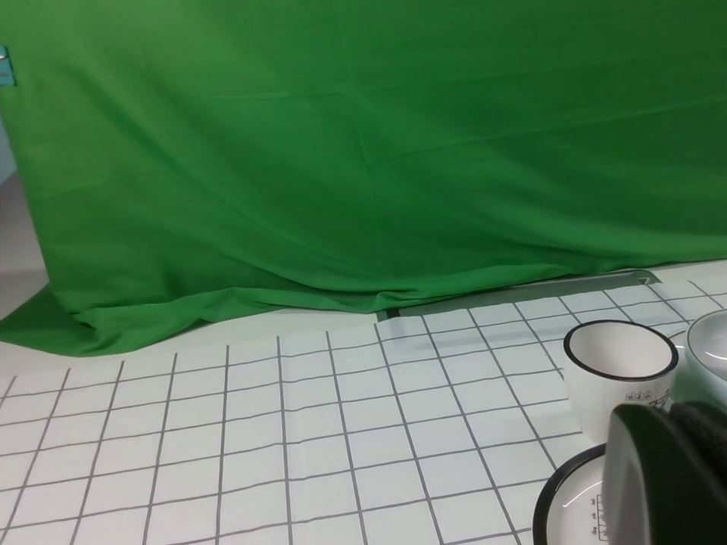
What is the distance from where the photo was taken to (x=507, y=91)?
0.644 m

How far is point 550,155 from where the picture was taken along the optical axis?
2.212 feet

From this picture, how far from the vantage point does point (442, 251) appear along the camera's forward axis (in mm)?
705

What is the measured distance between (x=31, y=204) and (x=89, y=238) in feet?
0.189

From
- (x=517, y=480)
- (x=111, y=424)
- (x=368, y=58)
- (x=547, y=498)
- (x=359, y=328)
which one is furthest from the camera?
(x=359, y=328)

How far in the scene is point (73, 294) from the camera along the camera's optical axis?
2.264ft

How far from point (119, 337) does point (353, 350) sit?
22.4 centimetres

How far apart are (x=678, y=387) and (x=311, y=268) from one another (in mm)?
359

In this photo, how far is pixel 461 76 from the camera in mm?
635

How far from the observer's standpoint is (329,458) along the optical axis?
0.510 metres

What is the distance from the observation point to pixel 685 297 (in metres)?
0.673

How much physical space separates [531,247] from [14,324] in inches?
21.06

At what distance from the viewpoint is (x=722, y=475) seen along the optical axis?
3.61 inches

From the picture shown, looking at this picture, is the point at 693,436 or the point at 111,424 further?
the point at 111,424

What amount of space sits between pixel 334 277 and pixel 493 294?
0.166m

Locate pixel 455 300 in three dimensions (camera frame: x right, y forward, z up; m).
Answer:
(0.094, 0.696, -0.029)

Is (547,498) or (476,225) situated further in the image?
(476,225)

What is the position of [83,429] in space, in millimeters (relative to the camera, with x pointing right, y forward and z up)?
(-224, 562, -126)

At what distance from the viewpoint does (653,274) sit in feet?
2.352

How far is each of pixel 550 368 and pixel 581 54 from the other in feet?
0.967

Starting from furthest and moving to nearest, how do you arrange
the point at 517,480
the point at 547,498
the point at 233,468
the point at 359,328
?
1. the point at 359,328
2. the point at 233,468
3. the point at 517,480
4. the point at 547,498

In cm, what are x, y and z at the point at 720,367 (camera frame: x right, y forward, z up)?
(28.9, 54.2, -7.7)

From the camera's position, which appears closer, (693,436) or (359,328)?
(693,436)
